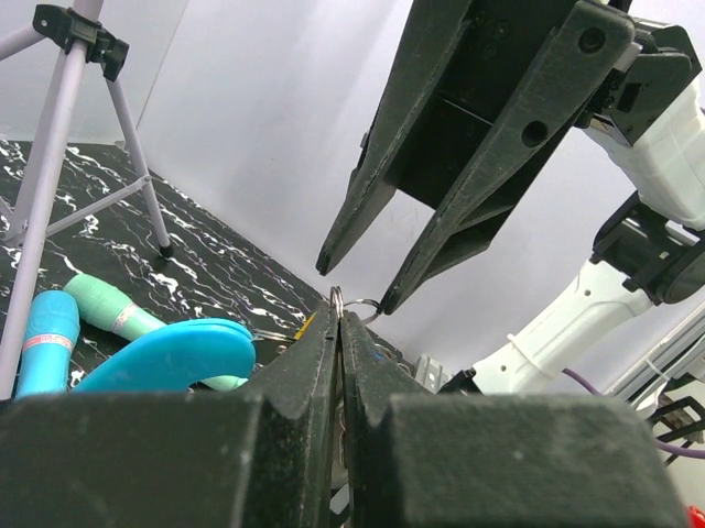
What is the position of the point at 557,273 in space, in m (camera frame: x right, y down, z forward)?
(0.363, 0.010, 0.729)

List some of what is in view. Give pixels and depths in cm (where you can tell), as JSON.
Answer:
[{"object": "blue stick", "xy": [43, 340], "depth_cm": 36.4}, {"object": "keyring", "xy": [336, 300]}]

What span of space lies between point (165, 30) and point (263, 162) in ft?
0.986

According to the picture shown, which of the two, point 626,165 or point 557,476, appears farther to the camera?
point 626,165

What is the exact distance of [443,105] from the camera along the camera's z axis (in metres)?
0.178

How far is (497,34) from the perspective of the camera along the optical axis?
156mm

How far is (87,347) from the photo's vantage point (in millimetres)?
430

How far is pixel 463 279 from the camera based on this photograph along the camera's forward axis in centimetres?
77.5

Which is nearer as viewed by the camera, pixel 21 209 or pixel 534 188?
pixel 21 209

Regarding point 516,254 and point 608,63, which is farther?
point 516,254

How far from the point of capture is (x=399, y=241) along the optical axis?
78.2cm

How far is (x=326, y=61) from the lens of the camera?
748mm

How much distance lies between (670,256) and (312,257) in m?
0.574

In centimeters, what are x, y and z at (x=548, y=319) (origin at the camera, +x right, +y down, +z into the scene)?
(21.8, 5.6, 46.0)

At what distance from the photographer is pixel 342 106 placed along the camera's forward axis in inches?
29.82

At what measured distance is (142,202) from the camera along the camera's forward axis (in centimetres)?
72.5

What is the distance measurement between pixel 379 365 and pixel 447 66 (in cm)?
12.7

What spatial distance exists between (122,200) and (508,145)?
691 mm
